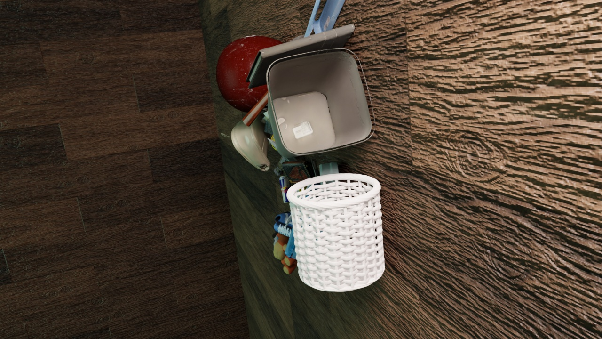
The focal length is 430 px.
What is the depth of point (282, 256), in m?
1.551
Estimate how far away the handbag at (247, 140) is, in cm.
150.8
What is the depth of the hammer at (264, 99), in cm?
111.9
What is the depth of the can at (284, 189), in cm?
153.3
